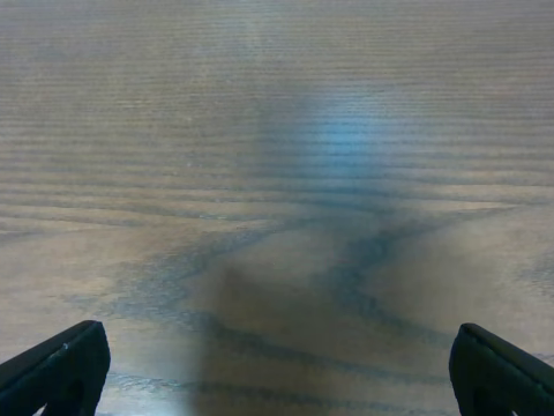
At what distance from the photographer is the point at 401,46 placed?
0.779 feet

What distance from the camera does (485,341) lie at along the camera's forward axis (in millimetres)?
81

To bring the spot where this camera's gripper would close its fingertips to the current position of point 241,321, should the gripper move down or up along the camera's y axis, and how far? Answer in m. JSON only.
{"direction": "down", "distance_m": 0.019}

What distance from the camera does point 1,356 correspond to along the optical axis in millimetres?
172

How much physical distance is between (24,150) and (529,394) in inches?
9.88

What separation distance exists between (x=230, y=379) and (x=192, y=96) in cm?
15.9

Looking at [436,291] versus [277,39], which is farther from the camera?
[277,39]

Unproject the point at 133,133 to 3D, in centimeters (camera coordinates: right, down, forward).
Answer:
(-8.4, -4.3, 21.7)

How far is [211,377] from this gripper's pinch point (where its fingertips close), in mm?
88

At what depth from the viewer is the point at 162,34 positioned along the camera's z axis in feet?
0.809

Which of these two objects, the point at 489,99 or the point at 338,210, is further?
the point at 489,99

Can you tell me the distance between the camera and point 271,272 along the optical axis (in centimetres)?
18.5

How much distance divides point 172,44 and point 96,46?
0.166 ft

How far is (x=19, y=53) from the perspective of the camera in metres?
0.244

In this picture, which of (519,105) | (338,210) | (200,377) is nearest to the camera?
(200,377)

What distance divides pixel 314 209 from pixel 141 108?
0.121 m

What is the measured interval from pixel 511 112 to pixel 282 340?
18.3 centimetres

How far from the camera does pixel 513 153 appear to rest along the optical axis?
20.7 centimetres

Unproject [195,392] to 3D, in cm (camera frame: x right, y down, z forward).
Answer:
(-3.6, 8.2, 16.5)

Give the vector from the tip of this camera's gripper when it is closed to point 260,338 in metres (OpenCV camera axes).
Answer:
(-0.007, 0.026, 0.078)

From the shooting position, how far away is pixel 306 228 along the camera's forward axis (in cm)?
19.3

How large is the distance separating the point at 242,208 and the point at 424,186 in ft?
0.319

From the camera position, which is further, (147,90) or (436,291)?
(147,90)

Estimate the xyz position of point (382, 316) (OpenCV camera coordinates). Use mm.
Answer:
(49, 51, 175)

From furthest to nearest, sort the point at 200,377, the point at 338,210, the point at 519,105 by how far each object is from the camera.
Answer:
the point at 519,105, the point at 338,210, the point at 200,377

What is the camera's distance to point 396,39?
24.0 cm

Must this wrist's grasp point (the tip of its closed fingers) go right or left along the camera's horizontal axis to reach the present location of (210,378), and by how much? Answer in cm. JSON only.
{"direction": "left", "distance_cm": 2.9}
